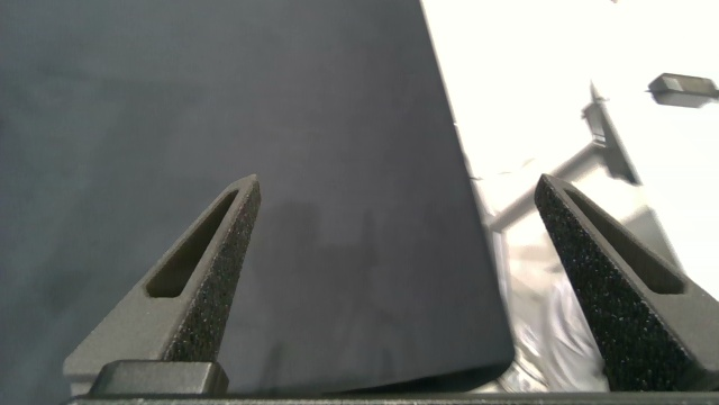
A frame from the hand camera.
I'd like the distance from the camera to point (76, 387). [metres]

0.062

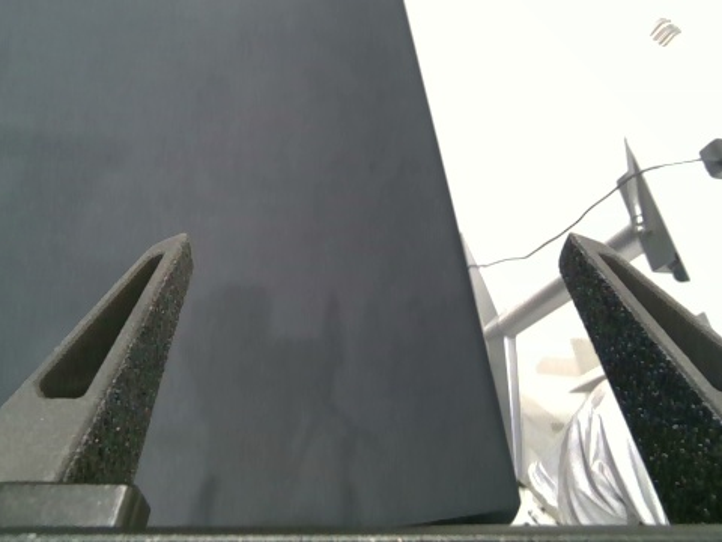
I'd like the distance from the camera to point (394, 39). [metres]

0.635

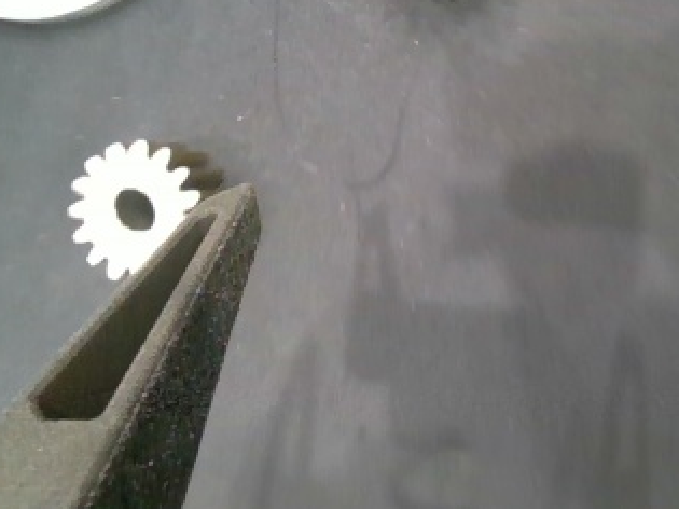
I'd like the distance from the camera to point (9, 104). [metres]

0.265

